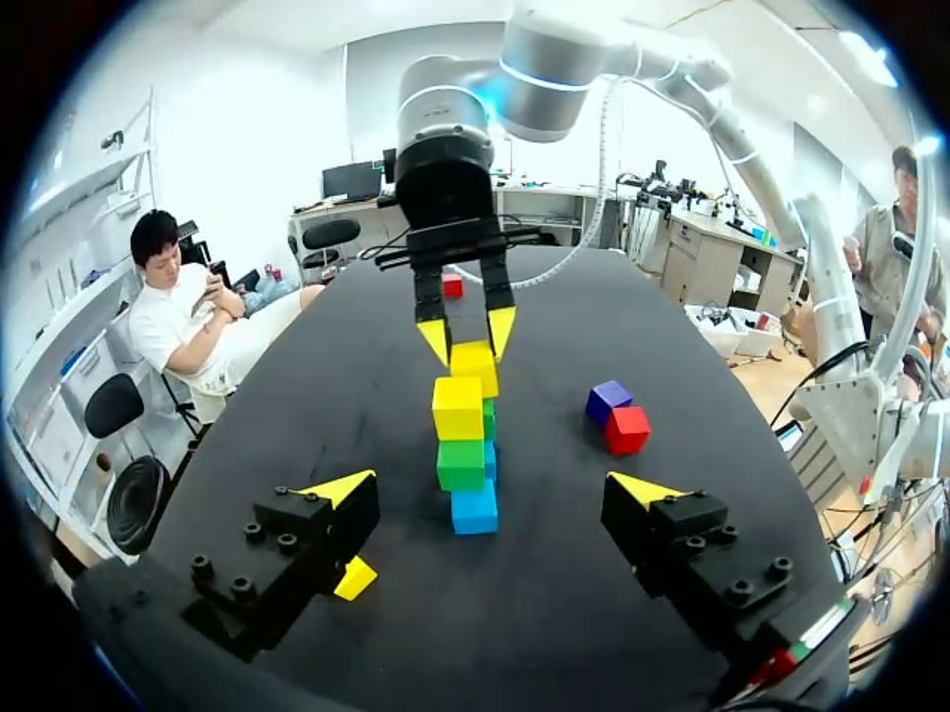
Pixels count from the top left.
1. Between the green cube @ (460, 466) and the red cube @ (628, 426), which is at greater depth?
The red cube is deeper.
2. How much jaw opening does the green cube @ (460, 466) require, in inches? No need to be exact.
Around 1 inch, I'd say.
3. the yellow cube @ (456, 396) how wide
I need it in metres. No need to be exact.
Just about 0.03 metres.
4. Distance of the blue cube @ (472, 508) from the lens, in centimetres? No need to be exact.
Estimated at 19 centimetres.
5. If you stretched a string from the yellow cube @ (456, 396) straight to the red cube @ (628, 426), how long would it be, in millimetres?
152 millimetres or so.
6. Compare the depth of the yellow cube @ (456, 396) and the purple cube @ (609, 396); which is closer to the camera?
The closer one is the yellow cube.
